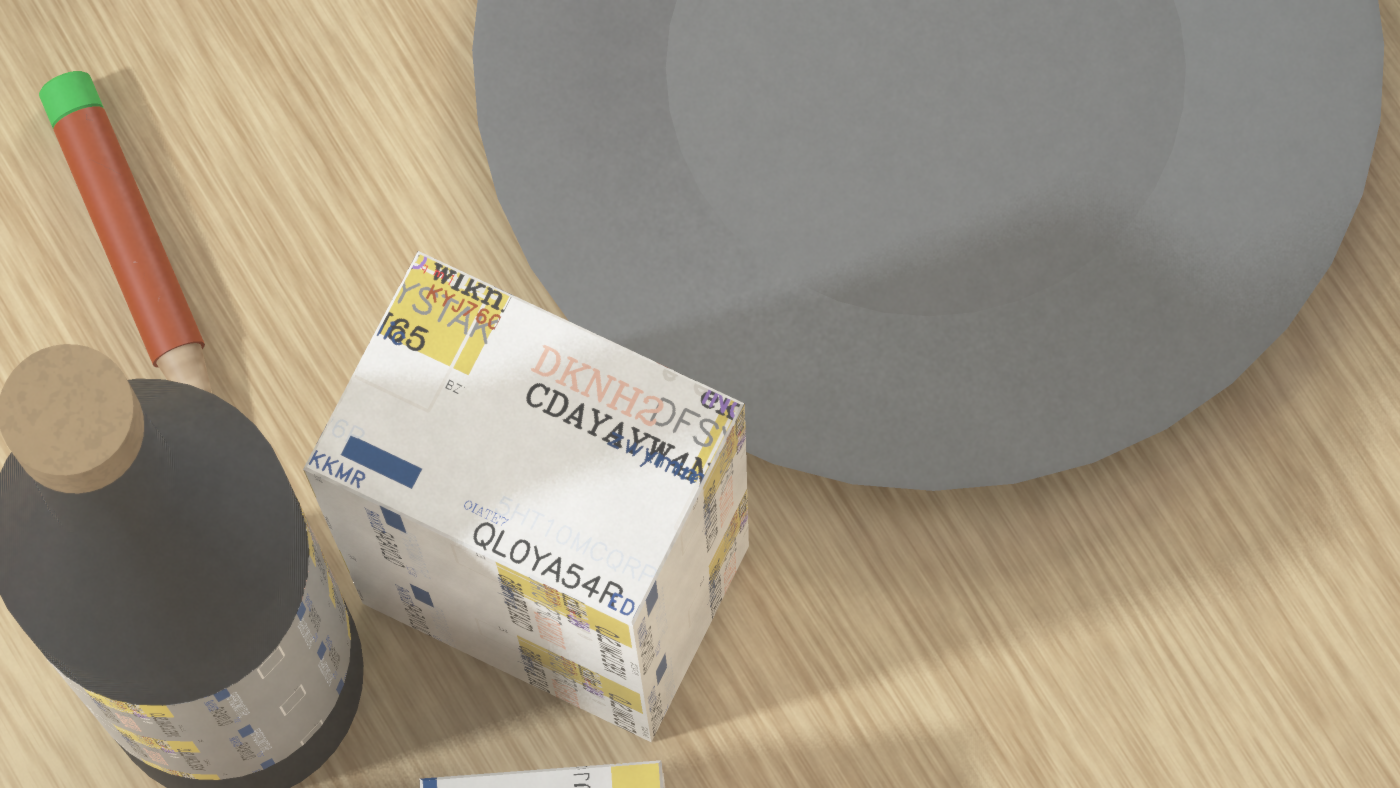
How much distance separates the camera from the spot at pixel <683, 278>?
(A) 0.64m (B) 1.26m
(B) 1.26m
For the marker seen at <125, 228> and the box seen at <535, 494>, whose distance to the camera is larger?
(A) the box (B) the marker
(B) the marker
Need to know the nearer one: the bottle seen at <171, 575> or the spot at pixel <281, 300>.
(A) the bottle seen at <171, 575> (B) the spot at pixel <281, 300>
(A) the bottle seen at <171, 575>
i need the depth for the spot at pixel <842, 84>
(A) 2.16m (B) 1.28m
(B) 1.28m
What's the camera depth reading for the spot at pixel <913, 364>?
(A) 1.25m (B) 1.97m
(A) 1.25m
please estimate depth for the spot at pixel <1077, 9>
(A) 7.22m (B) 2.29m (C) 4.06m (D) 1.29m
(D) 1.29m
closest to cam between the spot at pixel <33, 531> and the spot at pixel <82, 201>?
(A) the spot at pixel <33, 531> (B) the spot at pixel <82, 201>
(A) the spot at pixel <33, 531>
